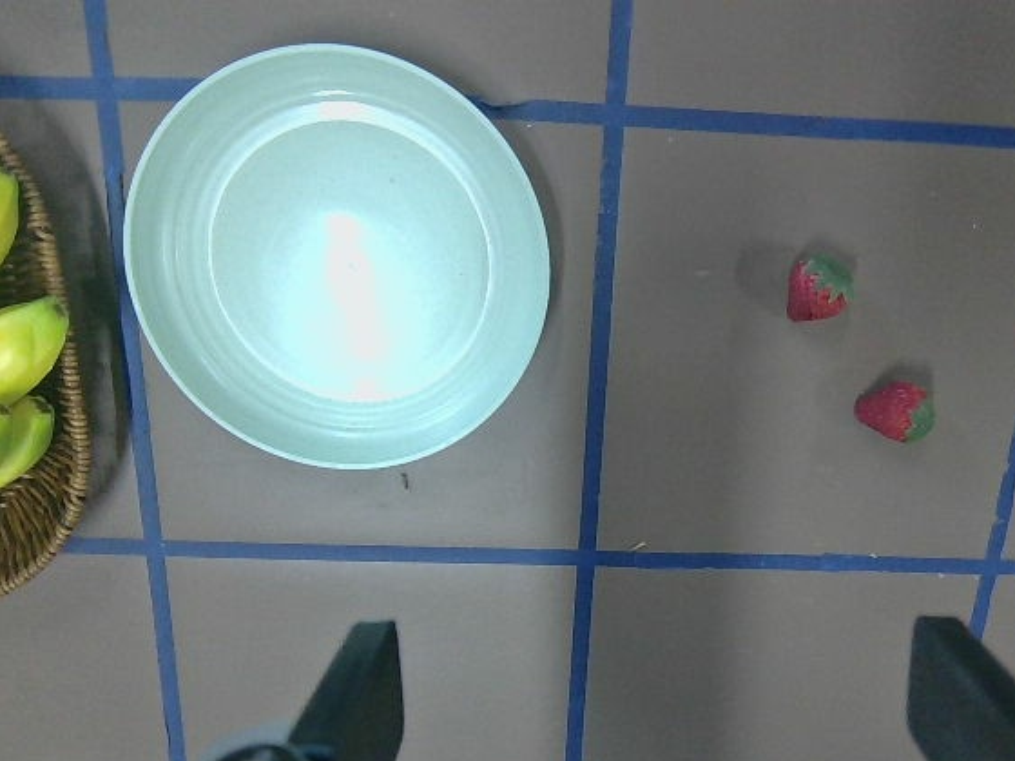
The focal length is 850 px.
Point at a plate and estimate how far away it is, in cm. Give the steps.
Pixel: (338, 254)
Opposite edges: (141, 158), (532, 353)
Apparent size = sqrt((532 - 141)^2 + (353 - 158)^2) = 437 px
True size ≈ 19.5 cm
Distance = focal length * true size / apparent size = 850 * 19.5 / 437 = 37.9 cm
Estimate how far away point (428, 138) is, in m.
0.396
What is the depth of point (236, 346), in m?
0.420
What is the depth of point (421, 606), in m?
0.482
